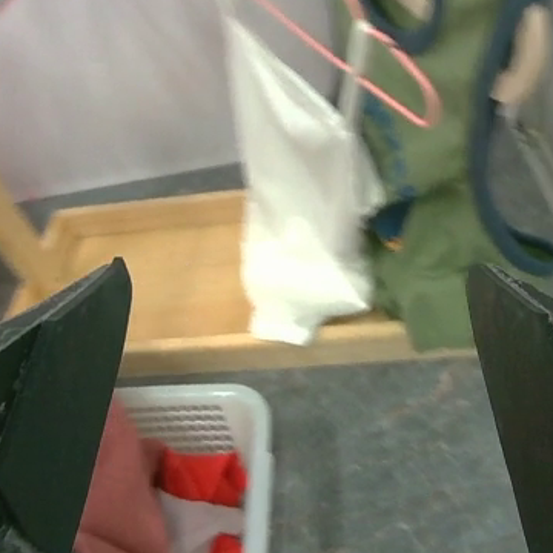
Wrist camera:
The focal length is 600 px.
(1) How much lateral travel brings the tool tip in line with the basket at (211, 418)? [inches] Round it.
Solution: left by 3 in
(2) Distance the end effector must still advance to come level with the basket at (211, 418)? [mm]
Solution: 116 mm
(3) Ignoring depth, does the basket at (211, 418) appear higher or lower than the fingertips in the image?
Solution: lower
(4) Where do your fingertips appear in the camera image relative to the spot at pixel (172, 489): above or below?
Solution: above
